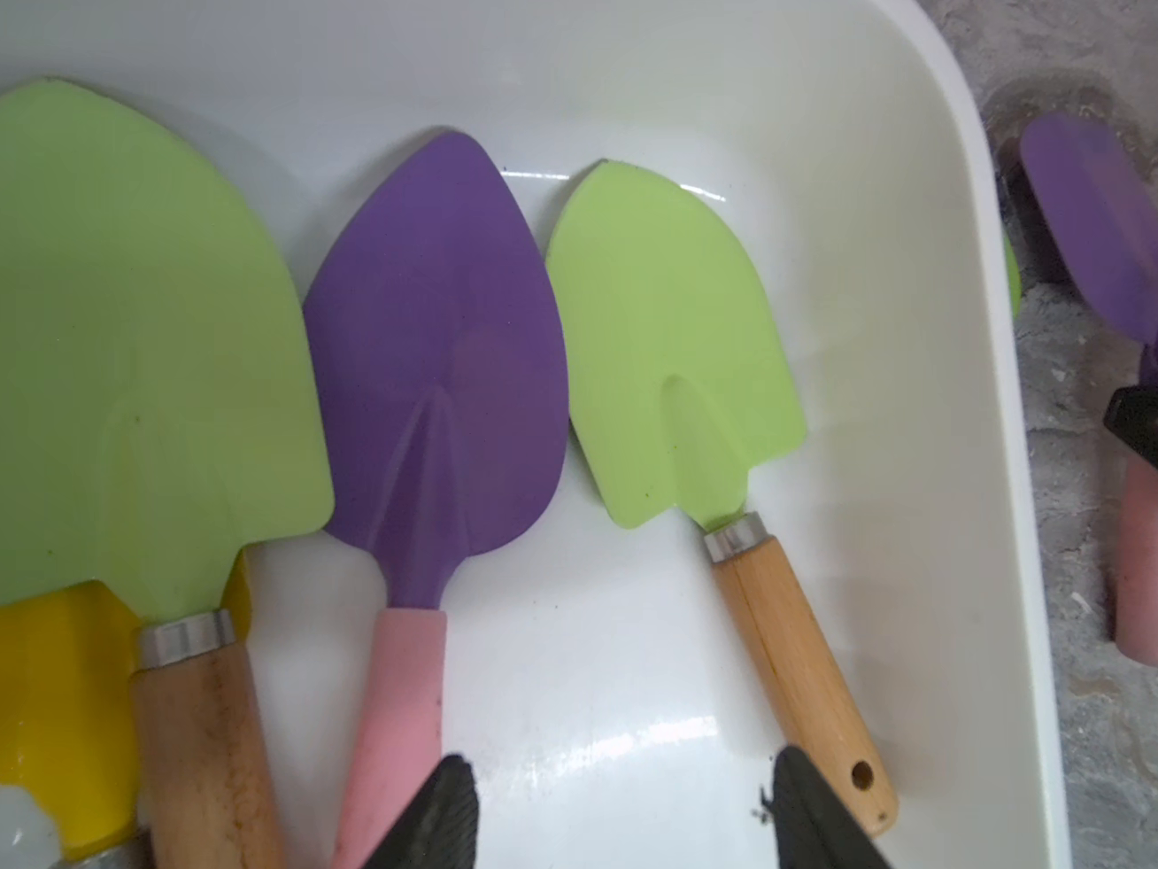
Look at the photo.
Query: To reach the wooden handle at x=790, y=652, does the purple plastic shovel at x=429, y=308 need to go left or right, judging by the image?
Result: Right
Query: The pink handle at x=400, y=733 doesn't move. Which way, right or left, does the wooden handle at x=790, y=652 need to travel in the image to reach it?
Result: Left
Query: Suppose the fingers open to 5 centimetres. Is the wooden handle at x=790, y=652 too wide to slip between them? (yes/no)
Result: No
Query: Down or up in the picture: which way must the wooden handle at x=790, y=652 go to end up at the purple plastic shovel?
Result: Up
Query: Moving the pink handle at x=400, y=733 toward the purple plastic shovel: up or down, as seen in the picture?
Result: Up
